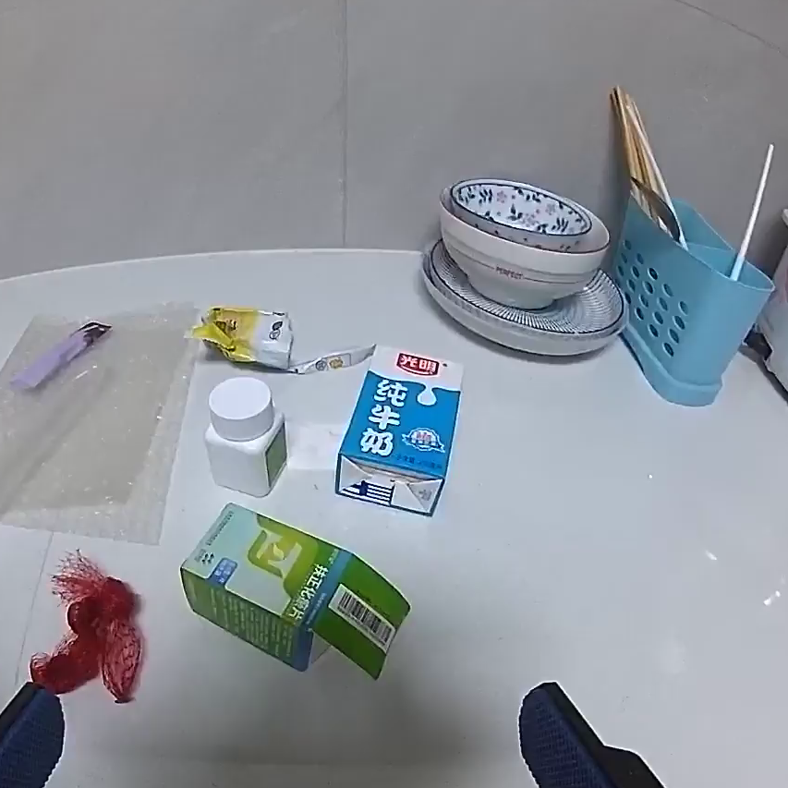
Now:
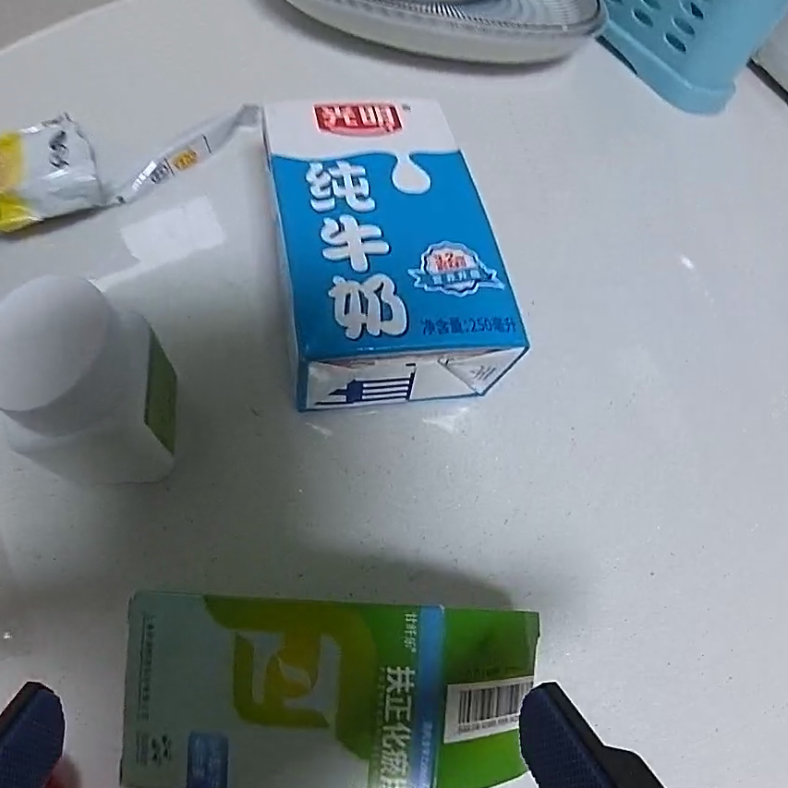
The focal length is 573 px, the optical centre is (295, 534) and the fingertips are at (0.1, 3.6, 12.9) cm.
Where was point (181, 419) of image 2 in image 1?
[281, 478]
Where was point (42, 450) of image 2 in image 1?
[215, 447]
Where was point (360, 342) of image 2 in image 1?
[365, 453]
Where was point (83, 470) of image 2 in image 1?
[226, 477]
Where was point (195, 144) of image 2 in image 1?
[344, 357]
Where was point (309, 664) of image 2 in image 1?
[285, 551]
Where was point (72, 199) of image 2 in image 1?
[273, 358]
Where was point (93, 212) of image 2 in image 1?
[281, 371]
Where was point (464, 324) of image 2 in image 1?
[415, 461]
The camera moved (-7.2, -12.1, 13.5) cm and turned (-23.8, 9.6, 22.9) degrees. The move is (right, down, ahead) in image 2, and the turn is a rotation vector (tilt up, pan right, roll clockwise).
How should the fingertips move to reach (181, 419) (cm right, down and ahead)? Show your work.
Same point in image 1: (281, 478)
Lens distortion: small
Without the rotation = (281, 478) rotated by (23.8, -9.6, -22.9) degrees = (99, 247)
Disparity in y = 247 - 419 = -172 px
Pixels from centre = 247 - 534 = -287 px
Depth = (focal length × move down - pixels from centre × move ahead) / disparity = (573 × (-12.1) - (-287) × 13.5) / (-172) = (-6933.3 - (-3874.5)) / (-172) = -3058.8 / (-172) = 17.8 cm
Right of the camera = (x - centre x) × depth / focal length = (181 - 295) × 17.8 / 573 = -3.5 cm
Down from the camera = (y - centre y) × depth / focal length = (419 - 534) × 17.8 / 573 = -3.6 cm
Offset = (right, down, depth) - fingertips = (-3.5, -3.6, 17.8) - (0.1, 3.6, 12.9) = (-3.6, -7.2, 4.9) cm
Would closing now pinch that exact spot? no
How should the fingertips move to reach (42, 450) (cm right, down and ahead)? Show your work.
Same point in image 1: (215, 447)
Lens distortion: large, but it has little effect on this depth
Without the rotation = (215, 447) rotated by (23.8, -9.6, -22.9) degrees = (6, 237)
Disparity in y = 237 - 450 = -213 px
Pixels from centre = 237 - 534 = -297 px
Depth = (focal length × move down - pixels from centre × move ahead) / disparity = (573 × (-12.1) - (-297) × 13.5) / (-213) = (-6933.3 - (-4009.5)) / (-213) = -2923.8 / (-213) = 13.7 cm
Right of the camera ≈ -6.6 cm
Down from the camera ≈ -2.2 cm
Offset = (right, down, depth) - fingertips = (-6.6, -2.2, 13.7) - (0.1, 3.6, 12.9) = (-6.7, -5.8, 0.8) cm
Would closing now pinch that exact spot? no
